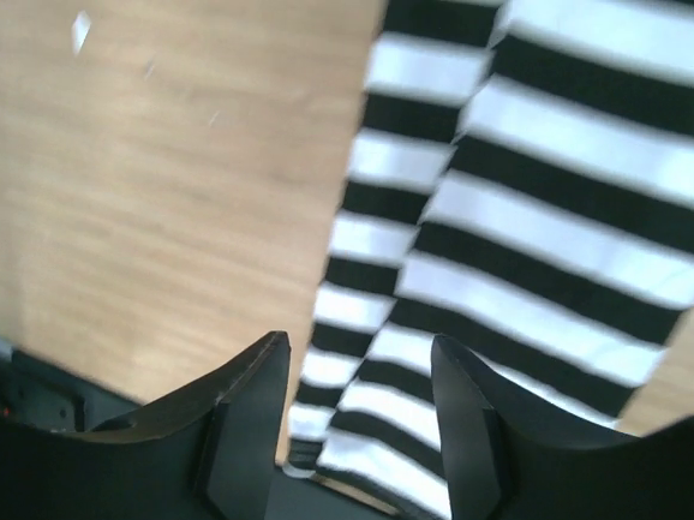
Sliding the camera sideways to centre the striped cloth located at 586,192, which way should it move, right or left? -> right
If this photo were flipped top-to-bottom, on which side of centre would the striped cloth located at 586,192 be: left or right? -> right
